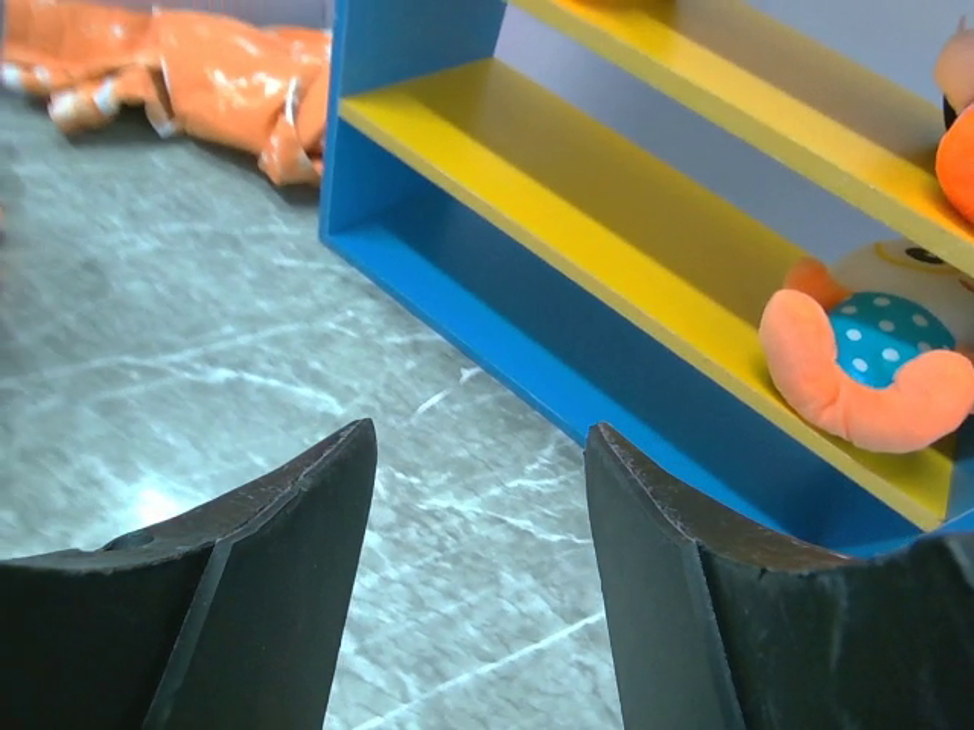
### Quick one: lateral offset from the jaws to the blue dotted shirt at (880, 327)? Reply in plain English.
The off-center distance of the blue dotted shirt at (880, 327) from the gripper centerline is 218 mm to the right.

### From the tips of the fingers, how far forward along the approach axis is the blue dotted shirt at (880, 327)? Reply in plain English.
The blue dotted shirt at (880, 327) lies ahead of the gripper tips, along the gripper axis, by 148 mm.

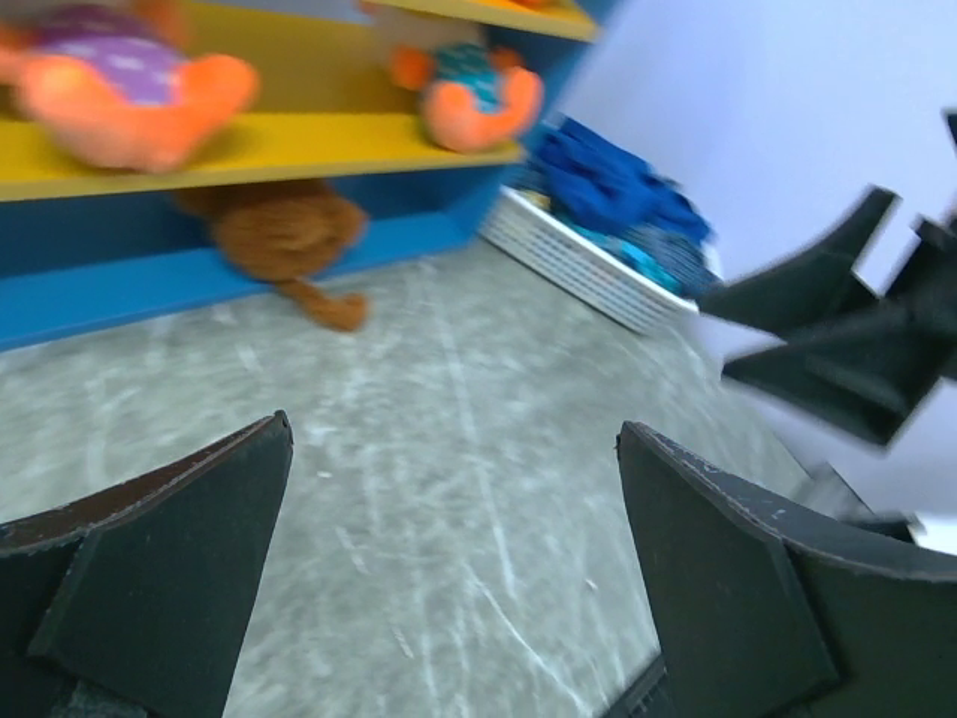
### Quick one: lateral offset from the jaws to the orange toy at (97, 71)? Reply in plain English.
The off-center distance of the orange toy at (97, 71) from the gripper centerline is 184 mm to the left.

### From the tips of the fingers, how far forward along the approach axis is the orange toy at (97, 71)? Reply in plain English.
The orange toy at (97, 71) lies ahead of the gripper tips, along the gripper axis, by 210 mm.

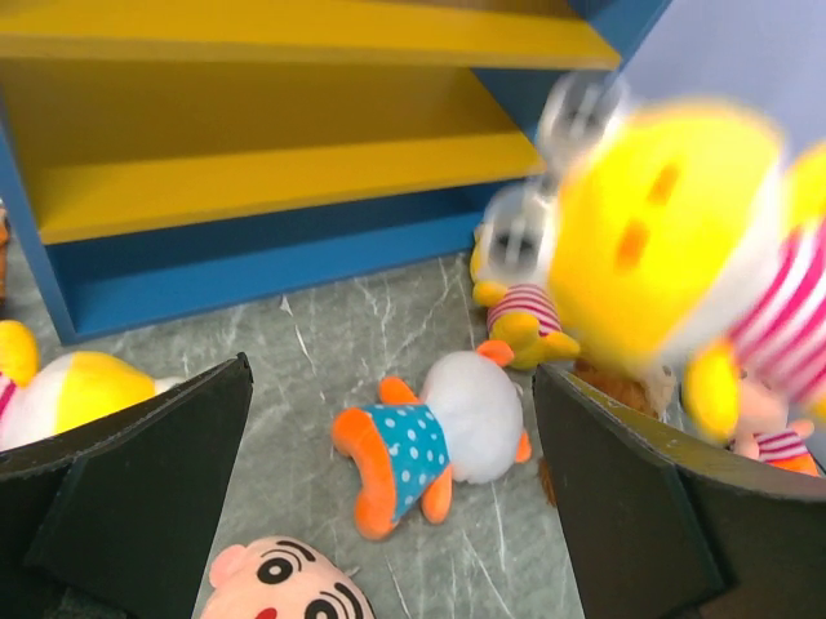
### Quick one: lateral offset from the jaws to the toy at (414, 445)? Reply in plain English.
The off-center distance of the toy at (414, 445) from the gripper centerline is 8 mm to the right.

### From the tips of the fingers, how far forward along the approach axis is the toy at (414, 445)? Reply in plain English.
The toy at (414, 445) lies ahead of the gripper tips, along the gripper axis, by 93 mm.

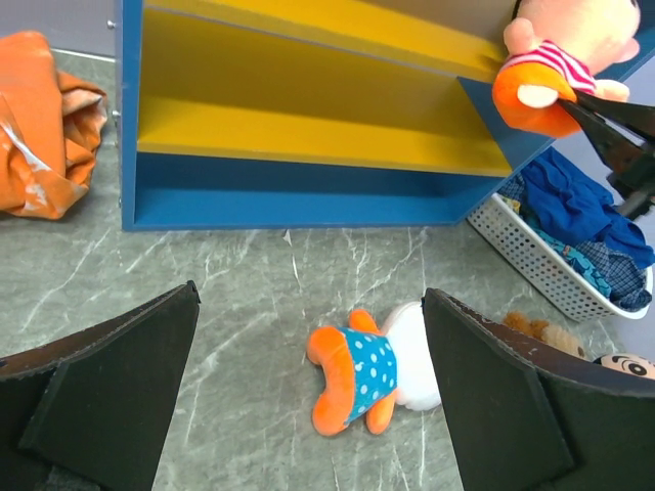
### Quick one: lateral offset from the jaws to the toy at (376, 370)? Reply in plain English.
The off-center distance of the toy at (376, 370) from the gripper centerline is 54 mm to the right.

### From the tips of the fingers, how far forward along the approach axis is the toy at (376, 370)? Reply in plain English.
The toy at (376, 370) lies ahead of the gripper tips, along the gripper axis, by 76 mm.

